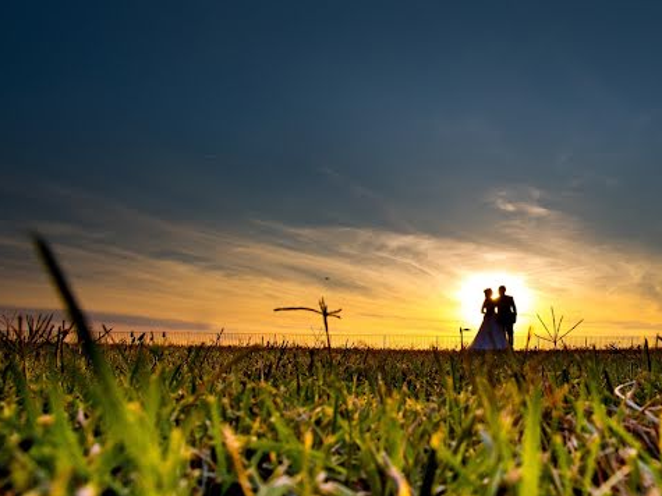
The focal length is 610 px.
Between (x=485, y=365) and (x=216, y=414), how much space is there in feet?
4.80

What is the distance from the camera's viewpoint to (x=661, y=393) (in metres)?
2.16

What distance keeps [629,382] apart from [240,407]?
186 cm

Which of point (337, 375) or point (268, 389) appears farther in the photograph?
point (337, 375)

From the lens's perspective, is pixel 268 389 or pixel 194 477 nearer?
pixel 194 477

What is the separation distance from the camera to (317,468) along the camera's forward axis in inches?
59.8

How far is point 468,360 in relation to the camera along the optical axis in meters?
2.87

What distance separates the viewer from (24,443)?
5.85 feet

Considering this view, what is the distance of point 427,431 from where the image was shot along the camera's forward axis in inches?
69.9

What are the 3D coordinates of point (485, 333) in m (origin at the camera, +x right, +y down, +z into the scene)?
(5.86, 3.29, 22.14)

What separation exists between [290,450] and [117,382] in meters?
1.48

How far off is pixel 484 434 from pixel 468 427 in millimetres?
400

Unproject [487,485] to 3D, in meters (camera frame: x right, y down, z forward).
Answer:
(0.35, 0.53, 1.30)

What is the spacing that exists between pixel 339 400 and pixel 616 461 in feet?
3.61

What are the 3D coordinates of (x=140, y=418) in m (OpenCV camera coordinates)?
(-0.45, 0.42, 1.58)

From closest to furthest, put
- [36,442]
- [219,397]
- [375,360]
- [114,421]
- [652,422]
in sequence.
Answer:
[114,421], [36,442], [652,422], [219,397], [375,360]

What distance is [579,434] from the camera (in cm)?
171

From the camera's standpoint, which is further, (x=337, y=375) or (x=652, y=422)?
(x=337, y=375)

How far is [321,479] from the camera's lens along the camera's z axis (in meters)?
1.47

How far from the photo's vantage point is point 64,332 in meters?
4.21

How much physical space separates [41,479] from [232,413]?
0.87 m

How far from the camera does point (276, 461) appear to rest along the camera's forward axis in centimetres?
169

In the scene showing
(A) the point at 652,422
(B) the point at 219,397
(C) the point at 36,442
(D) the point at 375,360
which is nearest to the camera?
(C) the point at 36,442
